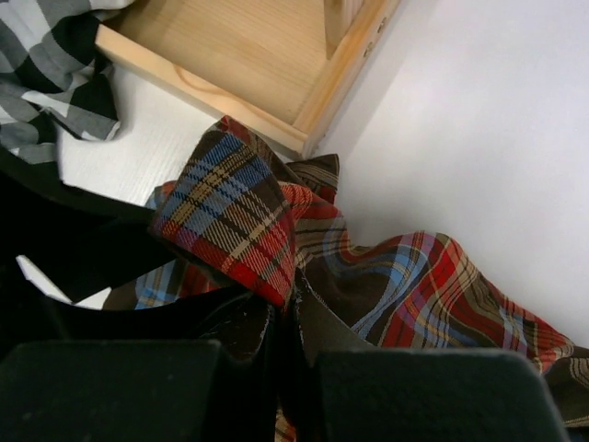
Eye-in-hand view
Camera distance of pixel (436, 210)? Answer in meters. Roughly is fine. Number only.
0.31

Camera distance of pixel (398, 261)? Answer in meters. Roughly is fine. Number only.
0.26

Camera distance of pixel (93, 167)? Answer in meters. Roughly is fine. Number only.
0.35

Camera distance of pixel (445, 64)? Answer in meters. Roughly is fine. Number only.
0.31

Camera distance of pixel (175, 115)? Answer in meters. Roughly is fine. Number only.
0.34

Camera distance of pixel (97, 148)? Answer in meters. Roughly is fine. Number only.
0.35

